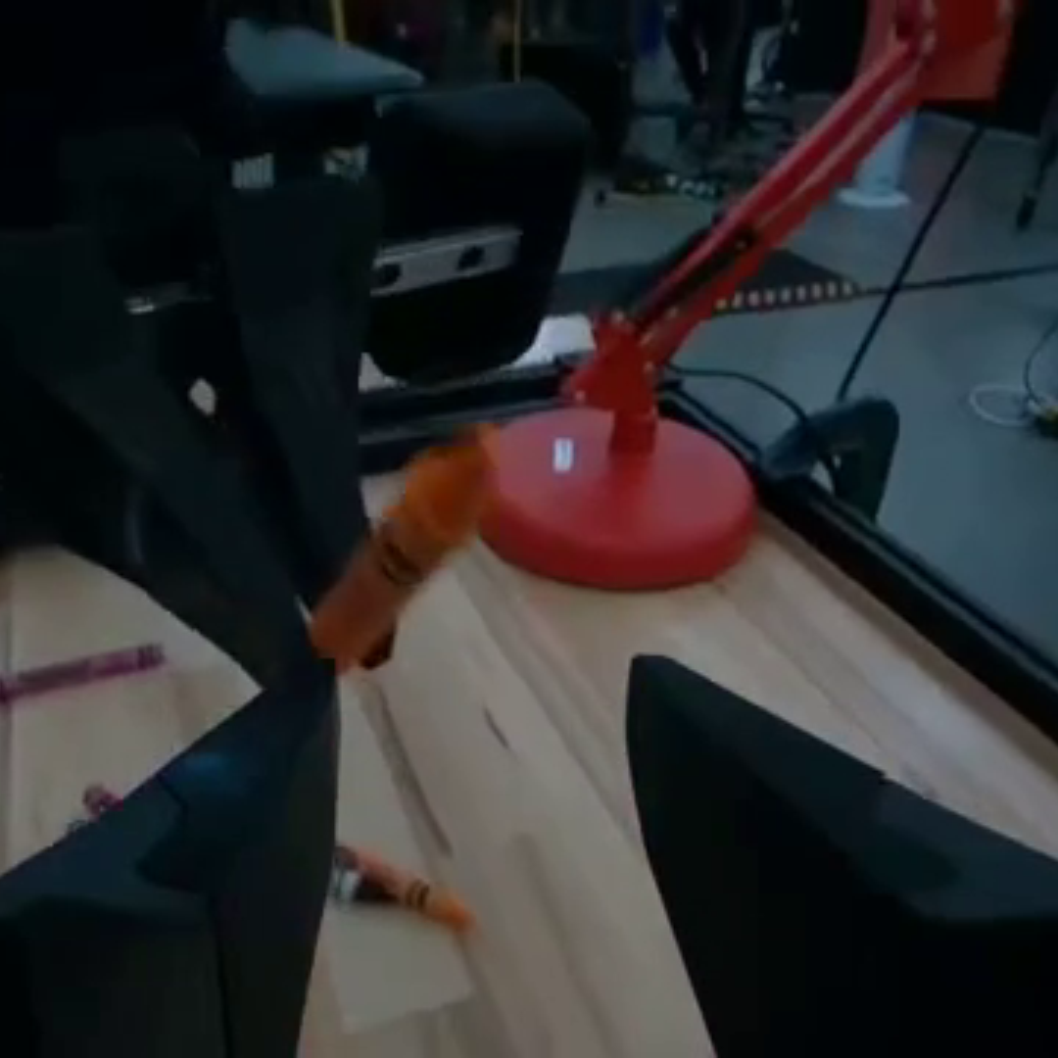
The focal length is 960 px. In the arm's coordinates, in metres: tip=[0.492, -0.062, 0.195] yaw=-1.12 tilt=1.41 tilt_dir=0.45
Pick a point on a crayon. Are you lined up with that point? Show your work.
Crayon: pixel (398, 553)
Spot straight below the gripper: (484, 695)
Error right in the image ≈ -0.010 m
Error up in the image ≈ 0.000 m
Image right, in the arm's axes = (cos(yaw), sin(yaw)) = (cos(-1.12), sin(-1.12)) = (0.436, -0.900)
Image up, in the arm's axes = (-sin(yaw), cos(yaw)) = (0.900, 0.436)
Move = error right × image right + error up × image up = -0.010 × (0.436, -0.900) + 0.000 × (0.900, 0.436) = (-0.004, 0.009) m
Target = tip + move = (0.492, -0.062) + (-0.004, 0.009) = (0.488, -0.053) m
Distance to move = √((-0.004)² + 0.009²) = 0.010 m
Lined up (within 0.02 m)? 0.010 < 0.02, so yes
